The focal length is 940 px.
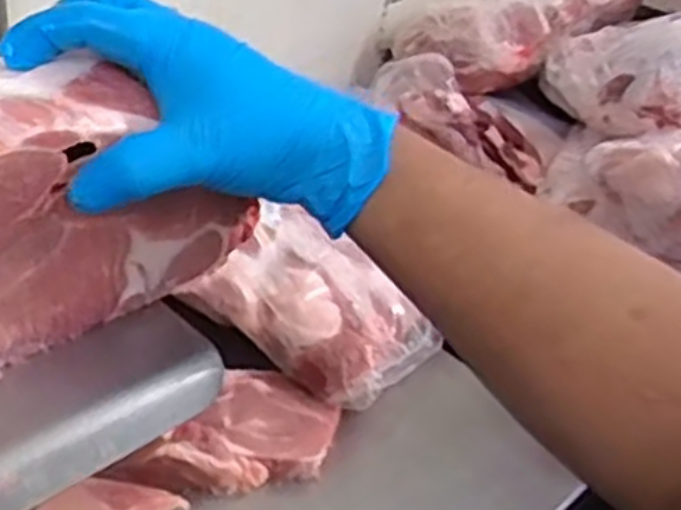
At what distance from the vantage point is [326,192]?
418 millimetres

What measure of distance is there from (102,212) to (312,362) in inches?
21.64

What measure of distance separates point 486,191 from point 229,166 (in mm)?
117

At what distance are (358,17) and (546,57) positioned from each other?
270mm

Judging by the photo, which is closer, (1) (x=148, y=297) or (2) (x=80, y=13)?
(2) (x=80, y=13)

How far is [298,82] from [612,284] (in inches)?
6.48

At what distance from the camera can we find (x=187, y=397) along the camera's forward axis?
0.434 meters

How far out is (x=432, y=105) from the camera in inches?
44.50

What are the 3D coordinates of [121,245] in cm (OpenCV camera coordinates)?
(-10.3, -0.5, 43.8)

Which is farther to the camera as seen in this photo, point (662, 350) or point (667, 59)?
point (667, 59)

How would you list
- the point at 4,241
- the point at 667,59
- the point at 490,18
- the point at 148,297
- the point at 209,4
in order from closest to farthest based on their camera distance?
the point at 4,241
the point at 148,297
the point at 667,59
the point at 209,4
the point at 490,18

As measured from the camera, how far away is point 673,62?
982 millimetres

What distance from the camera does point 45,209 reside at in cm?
39.7

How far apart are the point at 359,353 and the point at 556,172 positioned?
0.372 m

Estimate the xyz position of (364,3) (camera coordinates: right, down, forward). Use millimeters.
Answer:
(34, -362, 1324)

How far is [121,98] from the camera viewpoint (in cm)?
41.8

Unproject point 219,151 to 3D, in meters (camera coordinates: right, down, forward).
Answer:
(-0.053, -0.045, 0.403)

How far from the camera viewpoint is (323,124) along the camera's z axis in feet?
1.365

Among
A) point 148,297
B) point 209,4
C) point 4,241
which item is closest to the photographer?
point 4,241

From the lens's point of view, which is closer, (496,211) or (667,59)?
(496,211)

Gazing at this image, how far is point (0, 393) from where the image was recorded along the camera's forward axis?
0.416m

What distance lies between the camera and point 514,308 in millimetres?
413

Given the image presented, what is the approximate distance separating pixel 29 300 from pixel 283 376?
21.72 inches
